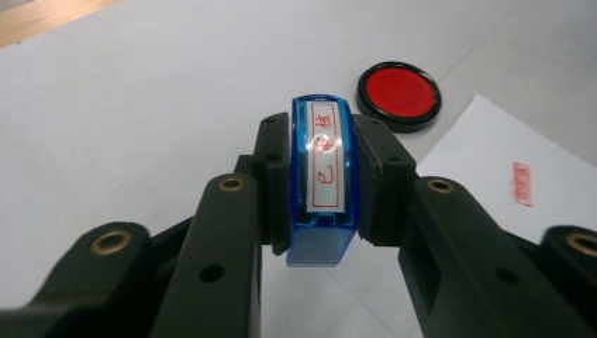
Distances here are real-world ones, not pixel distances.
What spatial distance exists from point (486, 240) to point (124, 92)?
0.897 feet

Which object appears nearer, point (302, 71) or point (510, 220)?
point (510, 220)

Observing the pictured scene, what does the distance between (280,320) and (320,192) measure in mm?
103

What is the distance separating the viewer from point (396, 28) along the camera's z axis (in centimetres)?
31.2

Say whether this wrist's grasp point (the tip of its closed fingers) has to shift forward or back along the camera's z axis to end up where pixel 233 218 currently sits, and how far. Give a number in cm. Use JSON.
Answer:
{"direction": "back", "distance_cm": 4.1}

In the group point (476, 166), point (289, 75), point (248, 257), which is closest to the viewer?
point (248, 257)

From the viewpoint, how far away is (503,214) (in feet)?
0.679

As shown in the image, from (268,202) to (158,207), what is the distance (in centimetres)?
13.9

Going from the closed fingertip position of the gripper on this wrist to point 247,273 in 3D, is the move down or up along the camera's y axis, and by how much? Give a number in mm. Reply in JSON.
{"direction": "down", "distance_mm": 23}

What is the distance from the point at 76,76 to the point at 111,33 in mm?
62

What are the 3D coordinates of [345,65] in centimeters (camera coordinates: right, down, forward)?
(4.3, -9.5, 28.0)

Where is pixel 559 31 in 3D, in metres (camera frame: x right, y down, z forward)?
(0.277, -0.146, 0.322)

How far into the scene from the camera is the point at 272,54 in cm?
28.4

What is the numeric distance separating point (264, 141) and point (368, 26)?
0.271 metres

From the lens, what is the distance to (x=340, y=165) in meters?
0.100

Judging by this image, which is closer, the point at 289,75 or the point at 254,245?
the point at 254,245

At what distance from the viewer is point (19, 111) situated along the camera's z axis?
234 millimetres

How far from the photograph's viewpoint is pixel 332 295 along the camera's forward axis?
175 mm

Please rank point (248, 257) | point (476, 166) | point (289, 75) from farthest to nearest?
point (289, 75), point (476, 166), point (248, 257)

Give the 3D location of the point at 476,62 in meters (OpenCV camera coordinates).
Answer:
(0.170, -0.102, 0.290)

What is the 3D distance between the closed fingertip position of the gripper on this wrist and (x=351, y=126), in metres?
0.018

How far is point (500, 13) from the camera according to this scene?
1.100 feet

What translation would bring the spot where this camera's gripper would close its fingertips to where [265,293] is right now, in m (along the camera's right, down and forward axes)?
(-0.024, 0.076, 0.066)

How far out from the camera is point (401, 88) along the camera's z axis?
0.251 m

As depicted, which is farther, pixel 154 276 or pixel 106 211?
pixel 106 211

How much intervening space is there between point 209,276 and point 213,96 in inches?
8.66

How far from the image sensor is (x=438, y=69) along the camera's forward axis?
0.282 meters
